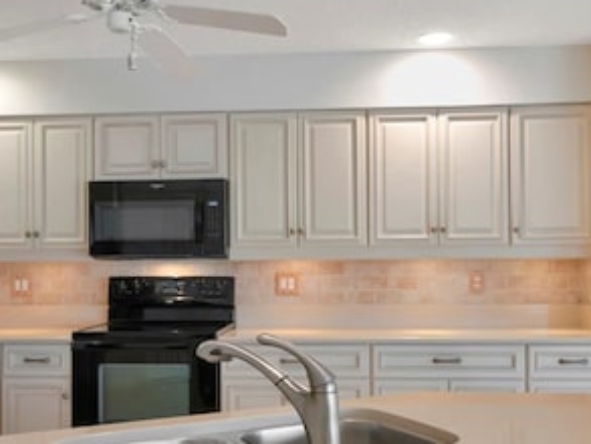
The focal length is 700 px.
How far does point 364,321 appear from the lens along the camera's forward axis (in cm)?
404

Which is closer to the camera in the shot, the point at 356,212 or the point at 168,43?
the point at 168,43

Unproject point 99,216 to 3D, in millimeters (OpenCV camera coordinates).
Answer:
(-1059, -22, 3818)

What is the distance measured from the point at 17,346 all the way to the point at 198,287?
103cm

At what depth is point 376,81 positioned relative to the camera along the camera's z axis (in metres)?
3.84

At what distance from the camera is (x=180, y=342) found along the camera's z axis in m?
3.44

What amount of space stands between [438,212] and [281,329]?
108 cm

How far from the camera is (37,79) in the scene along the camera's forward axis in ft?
13.0

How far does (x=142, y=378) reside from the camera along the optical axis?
3.44 meters

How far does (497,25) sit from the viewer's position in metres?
3.45

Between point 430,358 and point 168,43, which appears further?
point 430,358

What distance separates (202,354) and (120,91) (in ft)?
9.62

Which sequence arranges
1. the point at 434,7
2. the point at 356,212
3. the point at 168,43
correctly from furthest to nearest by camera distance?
1. the point at 356,212
2. the point at 434,7
3. the point at 168,43

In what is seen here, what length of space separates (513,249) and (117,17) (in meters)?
2.37

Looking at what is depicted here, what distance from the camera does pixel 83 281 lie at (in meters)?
4.17

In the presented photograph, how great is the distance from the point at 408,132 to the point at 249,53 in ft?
3.14

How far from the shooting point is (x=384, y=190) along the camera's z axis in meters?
3.83

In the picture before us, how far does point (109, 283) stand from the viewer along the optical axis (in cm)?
410

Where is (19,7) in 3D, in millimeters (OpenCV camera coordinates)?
(-1208, -931, 3157)

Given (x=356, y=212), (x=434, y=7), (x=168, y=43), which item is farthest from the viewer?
(x=356, y=212)

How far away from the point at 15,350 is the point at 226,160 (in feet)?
4.94

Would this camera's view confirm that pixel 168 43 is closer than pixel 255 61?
Yes

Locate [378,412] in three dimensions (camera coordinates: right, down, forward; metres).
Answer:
(0.20, 0.46, 1.65)
